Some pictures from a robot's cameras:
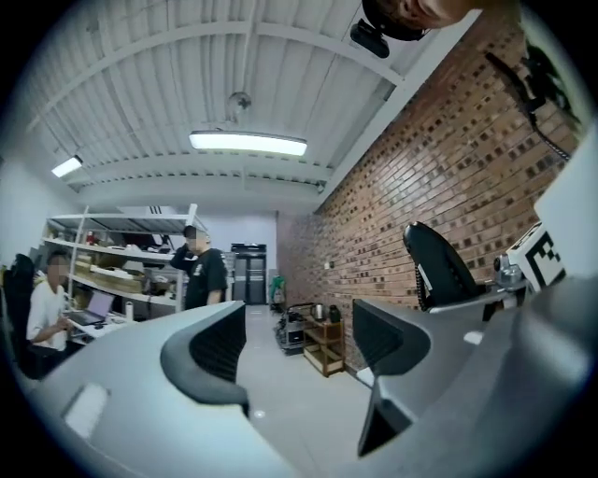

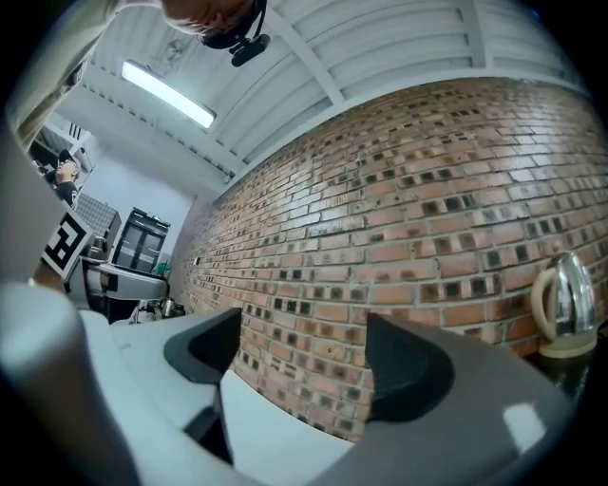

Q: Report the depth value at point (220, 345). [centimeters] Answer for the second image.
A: Around 5.5 cm
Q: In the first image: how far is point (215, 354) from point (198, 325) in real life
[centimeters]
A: Around 1.8 cm
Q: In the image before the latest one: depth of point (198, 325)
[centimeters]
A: Around 4.3 cm
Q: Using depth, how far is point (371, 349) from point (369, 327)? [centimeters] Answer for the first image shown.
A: Around 1.4 cm
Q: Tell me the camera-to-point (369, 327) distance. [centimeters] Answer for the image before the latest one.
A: Around 6.4 cm
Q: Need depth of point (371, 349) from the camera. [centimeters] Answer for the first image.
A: Around 6.0 cm
